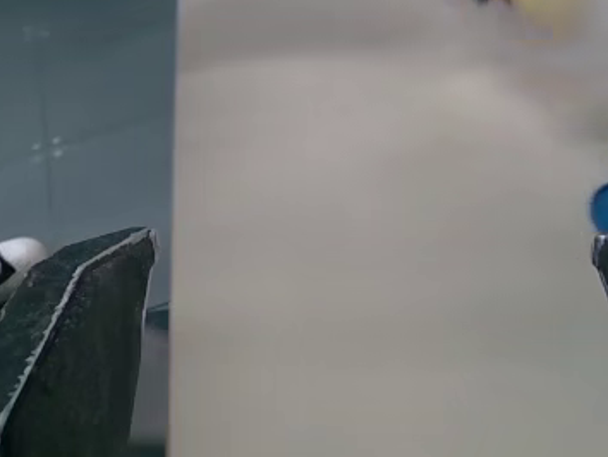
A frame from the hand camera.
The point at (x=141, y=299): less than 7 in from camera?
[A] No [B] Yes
B
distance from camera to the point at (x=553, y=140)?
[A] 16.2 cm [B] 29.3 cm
B
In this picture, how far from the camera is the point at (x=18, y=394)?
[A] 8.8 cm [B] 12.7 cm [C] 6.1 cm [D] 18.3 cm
C
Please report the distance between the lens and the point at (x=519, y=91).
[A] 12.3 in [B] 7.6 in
A
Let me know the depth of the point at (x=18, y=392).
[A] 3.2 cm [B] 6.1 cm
B
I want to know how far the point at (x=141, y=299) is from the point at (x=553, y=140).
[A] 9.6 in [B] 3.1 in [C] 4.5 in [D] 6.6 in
A
